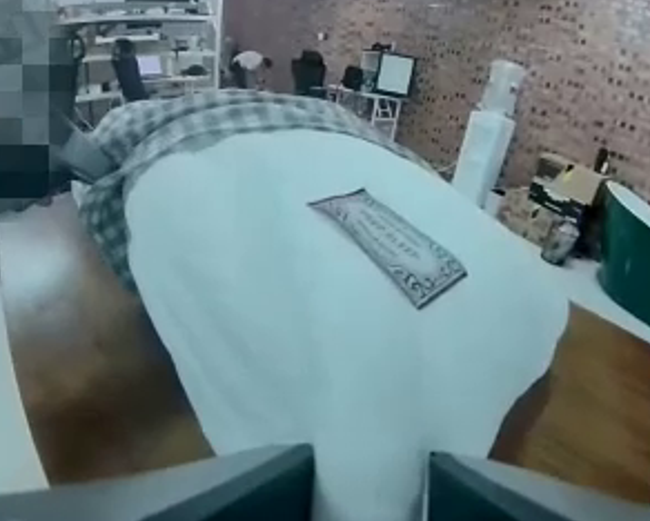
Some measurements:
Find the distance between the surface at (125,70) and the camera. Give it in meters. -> 2.45
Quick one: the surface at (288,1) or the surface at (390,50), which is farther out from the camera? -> surface at (288,1)
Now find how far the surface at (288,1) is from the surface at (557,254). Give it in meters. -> 5.69
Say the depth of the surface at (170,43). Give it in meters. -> 3.34
